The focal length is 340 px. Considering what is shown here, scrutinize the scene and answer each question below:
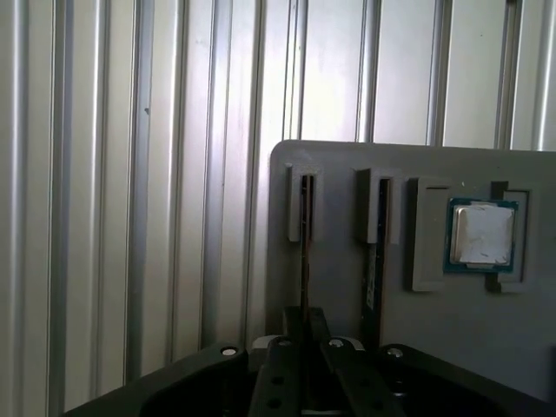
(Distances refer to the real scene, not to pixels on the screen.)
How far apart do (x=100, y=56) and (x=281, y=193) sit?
0.116 metres

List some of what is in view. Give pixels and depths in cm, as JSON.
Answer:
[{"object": "grey holder", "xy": [339, 261], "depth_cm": 17.8}, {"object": "ram", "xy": [306, 252], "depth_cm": 16.7}, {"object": "processor", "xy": [482, 233], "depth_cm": 16.9}]

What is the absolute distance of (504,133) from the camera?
187 mm

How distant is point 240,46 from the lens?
0.178 meters

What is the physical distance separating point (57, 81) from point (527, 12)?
0.829ft

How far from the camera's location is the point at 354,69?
18.1 centimetres

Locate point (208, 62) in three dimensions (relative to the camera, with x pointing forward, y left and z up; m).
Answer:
(0.178, 0.036, 0.078)

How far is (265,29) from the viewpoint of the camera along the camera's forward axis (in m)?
0.178

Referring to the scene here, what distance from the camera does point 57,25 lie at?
0.568ft

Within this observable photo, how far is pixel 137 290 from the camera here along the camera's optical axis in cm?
18.1

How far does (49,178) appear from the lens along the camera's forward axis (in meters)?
0.175

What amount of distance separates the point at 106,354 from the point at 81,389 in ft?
0.076

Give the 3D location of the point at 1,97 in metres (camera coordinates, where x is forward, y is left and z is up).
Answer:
(0.172, 0.141, 0.058)

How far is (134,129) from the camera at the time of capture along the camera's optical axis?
0.581 ft

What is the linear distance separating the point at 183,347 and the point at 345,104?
0.155 metres
